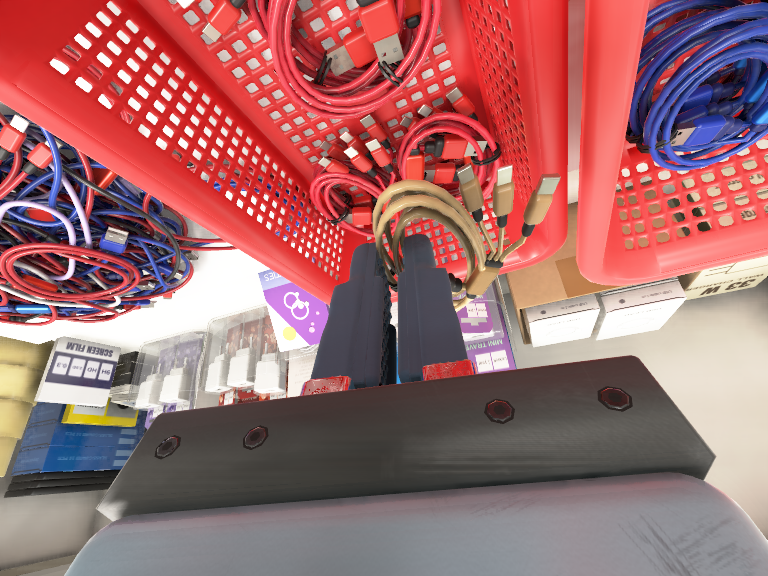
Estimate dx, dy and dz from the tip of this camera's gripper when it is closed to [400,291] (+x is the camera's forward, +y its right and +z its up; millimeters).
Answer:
(-40, 0, -10)

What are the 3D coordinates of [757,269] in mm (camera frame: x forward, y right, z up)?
(373, 392, 19)

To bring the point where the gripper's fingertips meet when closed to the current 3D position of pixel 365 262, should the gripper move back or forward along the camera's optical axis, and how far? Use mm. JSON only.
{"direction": "back", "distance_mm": 21}

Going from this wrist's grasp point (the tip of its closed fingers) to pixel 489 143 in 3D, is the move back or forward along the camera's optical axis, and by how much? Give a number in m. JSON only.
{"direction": "forward", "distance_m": 0.076}

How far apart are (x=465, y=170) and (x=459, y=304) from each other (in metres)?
0.087

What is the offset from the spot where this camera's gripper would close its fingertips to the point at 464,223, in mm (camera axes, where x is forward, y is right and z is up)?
(-27, 23, 14)

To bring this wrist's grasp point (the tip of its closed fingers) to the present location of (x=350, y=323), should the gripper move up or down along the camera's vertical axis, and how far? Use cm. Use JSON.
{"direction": "down", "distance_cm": 1.9}

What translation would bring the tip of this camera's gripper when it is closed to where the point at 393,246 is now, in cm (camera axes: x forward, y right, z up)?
(-1.6, -0.2, 0.7)

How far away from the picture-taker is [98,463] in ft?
2.073

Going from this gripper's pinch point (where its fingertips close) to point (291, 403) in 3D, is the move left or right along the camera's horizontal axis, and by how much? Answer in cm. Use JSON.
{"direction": "left", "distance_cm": 2.4}

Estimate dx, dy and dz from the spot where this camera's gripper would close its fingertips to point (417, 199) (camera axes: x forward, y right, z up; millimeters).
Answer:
(-38, 5, 20)

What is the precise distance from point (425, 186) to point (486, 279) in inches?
2.45

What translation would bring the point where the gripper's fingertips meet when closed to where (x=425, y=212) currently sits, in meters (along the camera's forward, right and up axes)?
(-0.030, 0.009, 0.017)

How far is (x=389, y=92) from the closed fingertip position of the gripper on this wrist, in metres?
0.102

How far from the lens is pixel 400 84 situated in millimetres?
186

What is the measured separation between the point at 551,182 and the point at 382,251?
0.211 feet

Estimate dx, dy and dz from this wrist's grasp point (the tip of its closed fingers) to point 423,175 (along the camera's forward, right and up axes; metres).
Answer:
(0.093, 0.022, 0.069)

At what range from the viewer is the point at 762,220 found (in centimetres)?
23.4

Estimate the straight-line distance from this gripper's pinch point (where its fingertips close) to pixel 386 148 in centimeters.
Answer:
12.9

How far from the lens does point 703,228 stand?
329 mm
